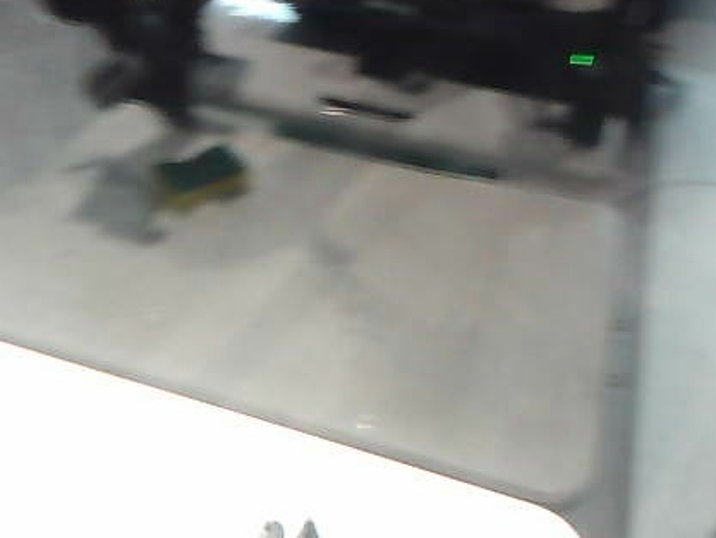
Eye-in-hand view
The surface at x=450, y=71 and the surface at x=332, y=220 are 37.2cm apart.
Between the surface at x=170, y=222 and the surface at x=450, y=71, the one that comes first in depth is the surface at x=170, y=222.
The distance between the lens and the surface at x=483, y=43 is 115.0cm.
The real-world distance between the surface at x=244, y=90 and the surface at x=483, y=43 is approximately 36.2cm.
